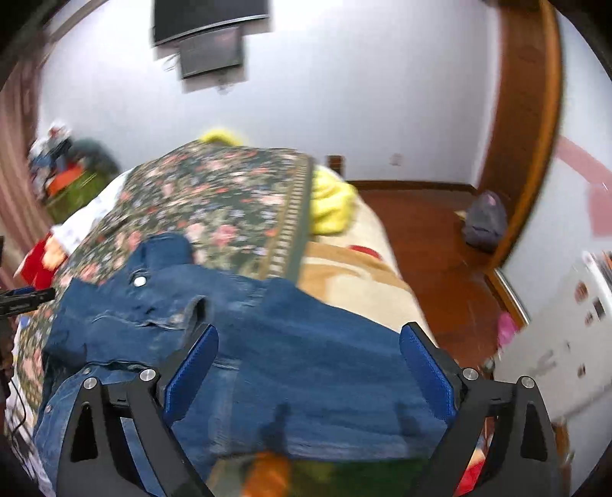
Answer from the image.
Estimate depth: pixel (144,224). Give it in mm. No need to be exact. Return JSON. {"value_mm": 465}
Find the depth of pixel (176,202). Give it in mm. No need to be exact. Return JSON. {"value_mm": 497}
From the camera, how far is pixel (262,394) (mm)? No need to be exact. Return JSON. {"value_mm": 185}
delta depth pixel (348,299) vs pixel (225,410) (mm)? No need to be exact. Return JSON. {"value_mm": 127}
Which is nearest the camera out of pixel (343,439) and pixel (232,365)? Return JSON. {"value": "pixel (343,439)"}
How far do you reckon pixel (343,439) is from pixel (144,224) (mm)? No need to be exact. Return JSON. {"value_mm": 581}
